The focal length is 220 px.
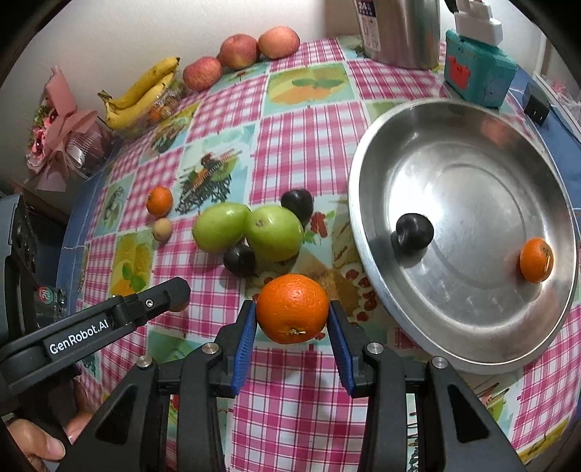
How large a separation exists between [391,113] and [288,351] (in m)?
0.214

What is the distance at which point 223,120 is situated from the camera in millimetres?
263

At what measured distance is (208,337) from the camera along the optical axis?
18.0 centimetres

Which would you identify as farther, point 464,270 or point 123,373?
point 123,373

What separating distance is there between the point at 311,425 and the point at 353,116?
0.286 metres

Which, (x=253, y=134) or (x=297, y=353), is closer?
(x=297, y=353)

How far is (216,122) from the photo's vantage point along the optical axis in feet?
0.875

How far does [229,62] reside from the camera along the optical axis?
0.968 feet

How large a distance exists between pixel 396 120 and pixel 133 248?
1.118 feet

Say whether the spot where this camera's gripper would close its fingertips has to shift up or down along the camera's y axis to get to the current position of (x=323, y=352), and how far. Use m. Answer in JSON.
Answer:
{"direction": "down", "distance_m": 0.038}

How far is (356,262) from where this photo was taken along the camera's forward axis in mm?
161

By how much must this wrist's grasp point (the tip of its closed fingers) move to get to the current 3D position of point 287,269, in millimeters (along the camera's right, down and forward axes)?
(-3, -21, 48)

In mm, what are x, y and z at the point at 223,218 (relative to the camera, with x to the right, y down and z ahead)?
(-52, -25, 171)

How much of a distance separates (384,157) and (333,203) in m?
0.059

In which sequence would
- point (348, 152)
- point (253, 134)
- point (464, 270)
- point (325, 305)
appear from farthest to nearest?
point (253, 134) → point (348, 152) → point (464, 270) → point (325, 305)

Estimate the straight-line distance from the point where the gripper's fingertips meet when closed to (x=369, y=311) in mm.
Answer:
59

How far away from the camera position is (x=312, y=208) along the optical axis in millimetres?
174

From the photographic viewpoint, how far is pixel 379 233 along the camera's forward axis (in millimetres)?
148

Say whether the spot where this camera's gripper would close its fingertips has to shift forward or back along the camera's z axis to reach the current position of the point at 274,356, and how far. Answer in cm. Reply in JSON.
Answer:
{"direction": "forward", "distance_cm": 2.9}

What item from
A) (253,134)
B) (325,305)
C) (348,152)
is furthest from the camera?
(253,134)

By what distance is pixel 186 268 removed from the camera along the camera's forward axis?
20.9cm

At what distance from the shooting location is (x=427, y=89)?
0.600ft

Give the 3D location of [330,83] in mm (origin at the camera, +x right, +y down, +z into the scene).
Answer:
(52, -215, 225)

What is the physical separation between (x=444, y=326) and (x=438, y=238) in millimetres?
66

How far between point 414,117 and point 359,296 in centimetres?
16.6

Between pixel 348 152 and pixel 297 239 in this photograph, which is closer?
pixel 297 239

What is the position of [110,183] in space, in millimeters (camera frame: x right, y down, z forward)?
(-382, -143, 347)
